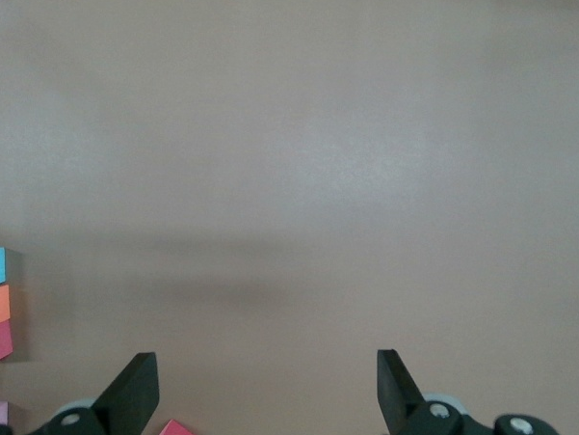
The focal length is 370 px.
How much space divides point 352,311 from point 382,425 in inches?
8.29

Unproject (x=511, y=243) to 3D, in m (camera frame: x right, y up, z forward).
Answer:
(0.369, -0.043, 0.613)

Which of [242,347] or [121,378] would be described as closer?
[121,378]

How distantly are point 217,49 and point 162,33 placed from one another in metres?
0.09

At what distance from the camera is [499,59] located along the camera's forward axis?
596 millimetres

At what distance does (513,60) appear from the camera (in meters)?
0.59

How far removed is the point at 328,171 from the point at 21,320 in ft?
1.92

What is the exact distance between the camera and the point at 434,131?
605 millimetres

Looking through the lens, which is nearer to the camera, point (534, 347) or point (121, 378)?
point (121, 378)

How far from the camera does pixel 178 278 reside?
628 mm

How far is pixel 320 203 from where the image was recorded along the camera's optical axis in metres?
0.62

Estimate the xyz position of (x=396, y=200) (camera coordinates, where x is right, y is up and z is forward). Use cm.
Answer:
(17.6, 2.9, 61.3)

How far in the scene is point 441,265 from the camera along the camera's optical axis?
618 mm

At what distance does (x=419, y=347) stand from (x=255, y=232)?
33.9cm

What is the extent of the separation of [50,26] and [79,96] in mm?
121

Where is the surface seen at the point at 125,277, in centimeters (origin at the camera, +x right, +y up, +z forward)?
(-27.7, -10.1, 63.0)

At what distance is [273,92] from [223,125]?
98 millimetres

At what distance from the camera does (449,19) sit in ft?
1.95

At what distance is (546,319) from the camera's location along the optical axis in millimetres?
619

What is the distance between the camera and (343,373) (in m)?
0.63

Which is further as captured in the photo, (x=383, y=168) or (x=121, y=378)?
(x=383, y=168)
